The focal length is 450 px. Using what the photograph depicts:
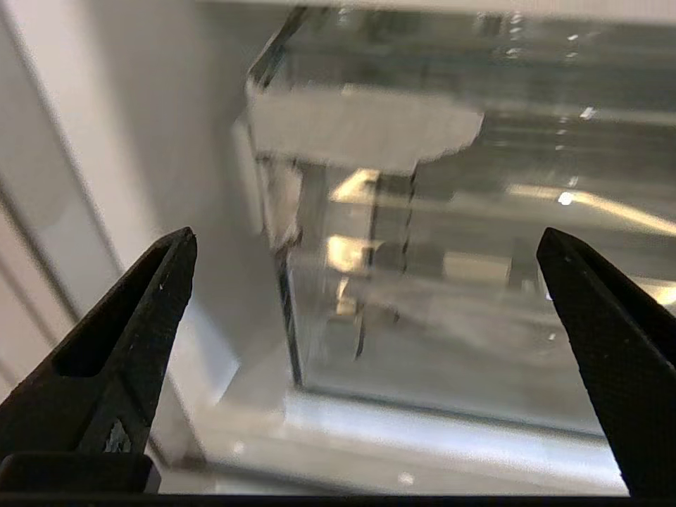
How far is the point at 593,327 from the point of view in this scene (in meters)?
0.101

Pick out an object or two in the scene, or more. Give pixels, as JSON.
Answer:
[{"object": "whitish tape scrap", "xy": [366, 129]}, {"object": "clear fridge drawer", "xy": [478, 281]}]

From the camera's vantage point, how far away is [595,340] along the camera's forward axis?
99 mm

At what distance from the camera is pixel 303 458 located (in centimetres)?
22.0

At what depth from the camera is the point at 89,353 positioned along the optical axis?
3.22 inches

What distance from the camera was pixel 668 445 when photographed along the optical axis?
7.8cm

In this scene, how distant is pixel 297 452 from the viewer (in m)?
0.220

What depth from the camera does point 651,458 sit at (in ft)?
0.267

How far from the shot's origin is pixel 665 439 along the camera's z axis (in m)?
0.079
